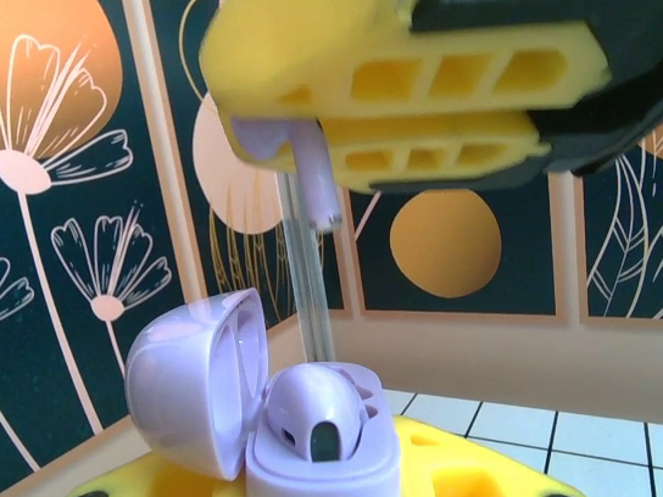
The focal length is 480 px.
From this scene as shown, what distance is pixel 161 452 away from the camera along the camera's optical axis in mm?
62

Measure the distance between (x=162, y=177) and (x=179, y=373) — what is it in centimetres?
61.3

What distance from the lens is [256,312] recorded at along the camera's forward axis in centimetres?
8.5

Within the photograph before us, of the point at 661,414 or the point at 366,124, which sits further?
the point at 661,414

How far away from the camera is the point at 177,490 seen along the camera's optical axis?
6.5 cm

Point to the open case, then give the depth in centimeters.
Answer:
(322, 481), 5.4 centimeters

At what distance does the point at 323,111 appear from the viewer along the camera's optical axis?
8.1 centimetres

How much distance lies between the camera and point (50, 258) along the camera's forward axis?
496 mm

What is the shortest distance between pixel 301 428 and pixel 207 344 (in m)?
0.016

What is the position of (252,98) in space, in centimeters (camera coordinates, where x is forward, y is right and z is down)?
(7.8, -1.3, -2.4)

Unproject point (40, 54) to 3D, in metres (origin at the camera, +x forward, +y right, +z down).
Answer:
(0.497, -0.303, -0.203)

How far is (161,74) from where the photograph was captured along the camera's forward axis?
24.95 inches

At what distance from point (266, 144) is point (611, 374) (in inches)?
29.15

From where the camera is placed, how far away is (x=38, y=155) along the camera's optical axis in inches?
19.32

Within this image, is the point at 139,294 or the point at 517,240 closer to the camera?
the point at 139,294

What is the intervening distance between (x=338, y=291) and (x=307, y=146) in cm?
79.9

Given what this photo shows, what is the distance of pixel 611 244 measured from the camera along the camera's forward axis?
647mm

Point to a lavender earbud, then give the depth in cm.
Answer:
(312, 177), 8.0 cm

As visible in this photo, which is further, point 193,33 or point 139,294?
point 193,33
